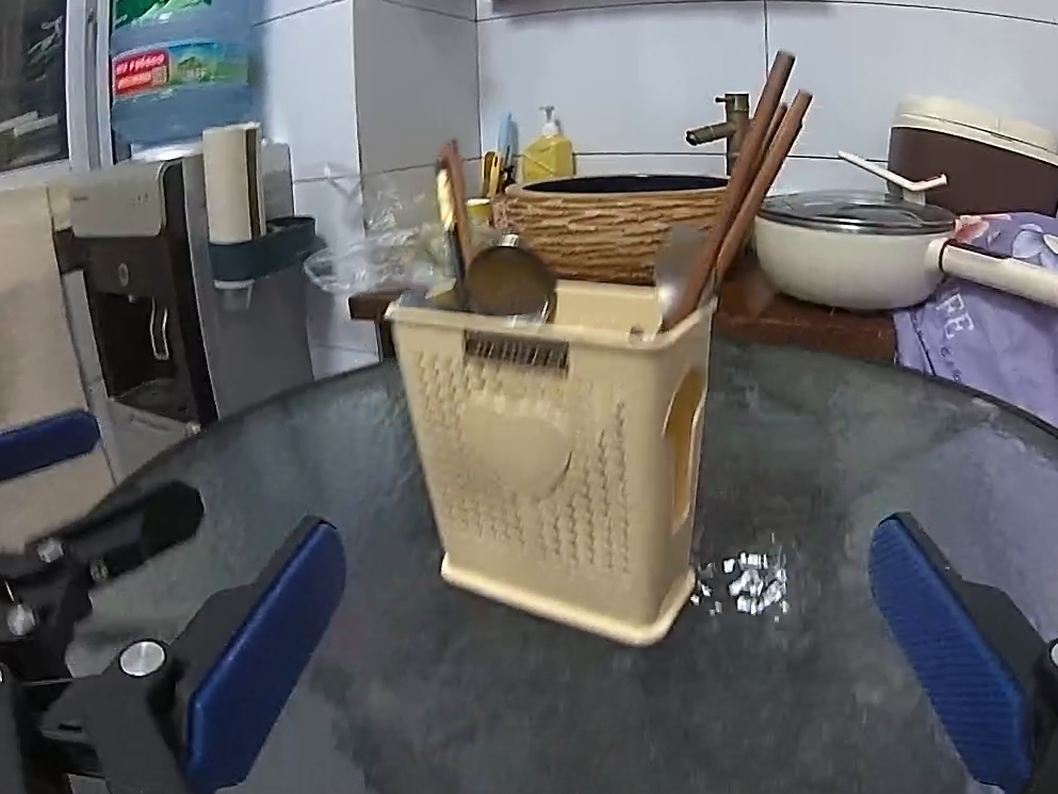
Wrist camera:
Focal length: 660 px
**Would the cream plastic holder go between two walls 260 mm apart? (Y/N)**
Y

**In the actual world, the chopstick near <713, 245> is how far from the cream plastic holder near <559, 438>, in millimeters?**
106 mm

